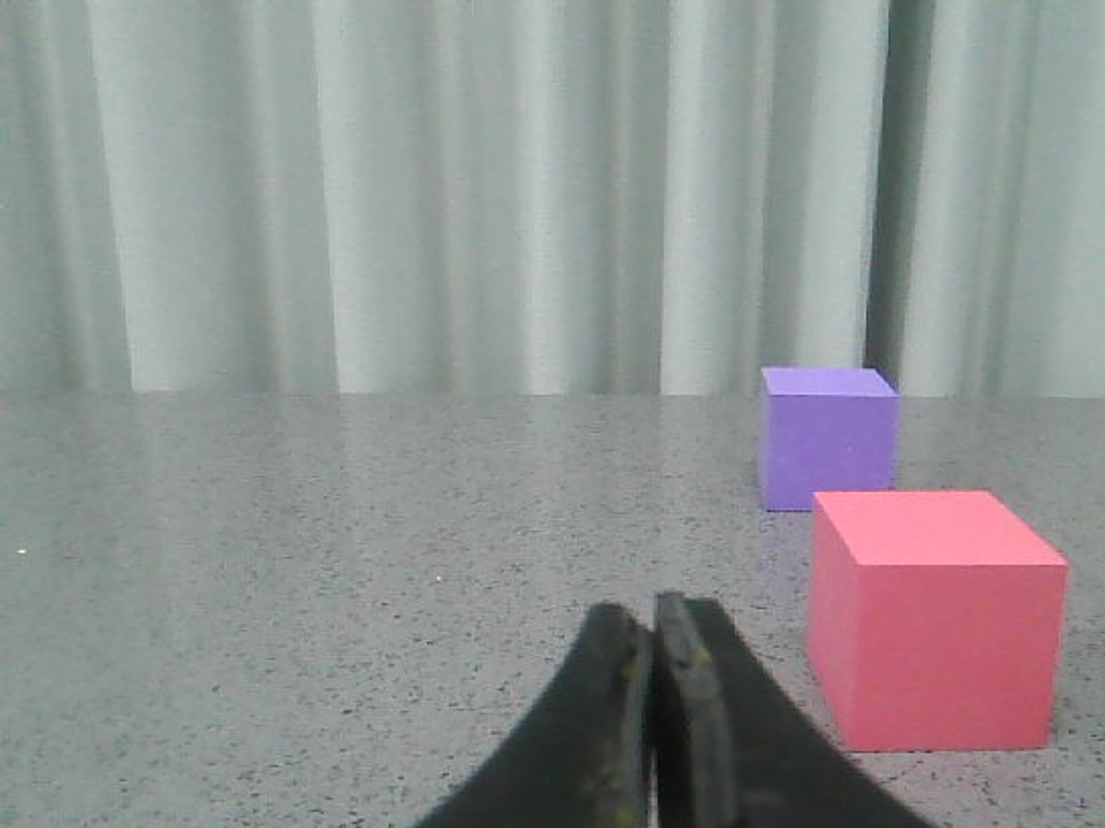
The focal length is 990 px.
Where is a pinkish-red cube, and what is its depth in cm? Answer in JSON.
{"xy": [938, 596], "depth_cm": 28.3}
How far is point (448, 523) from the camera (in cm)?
47.1
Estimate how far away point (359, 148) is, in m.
0.665
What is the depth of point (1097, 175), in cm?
68.9
